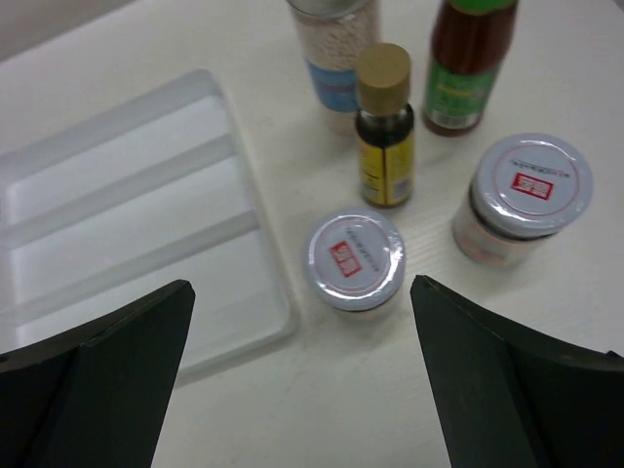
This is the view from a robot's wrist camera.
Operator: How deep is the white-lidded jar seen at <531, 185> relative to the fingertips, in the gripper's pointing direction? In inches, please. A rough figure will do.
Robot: 3 inches
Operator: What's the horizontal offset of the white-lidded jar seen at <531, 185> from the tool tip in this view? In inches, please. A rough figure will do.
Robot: Right by 5 inches
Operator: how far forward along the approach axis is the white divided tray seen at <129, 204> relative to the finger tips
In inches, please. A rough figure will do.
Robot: 7 inches
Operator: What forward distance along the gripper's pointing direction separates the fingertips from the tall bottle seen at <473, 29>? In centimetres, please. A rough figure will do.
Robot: 16 centimetres
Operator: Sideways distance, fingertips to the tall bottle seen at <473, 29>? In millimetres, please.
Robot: Right by 101 millimetres
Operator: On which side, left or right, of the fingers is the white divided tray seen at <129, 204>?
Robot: Left
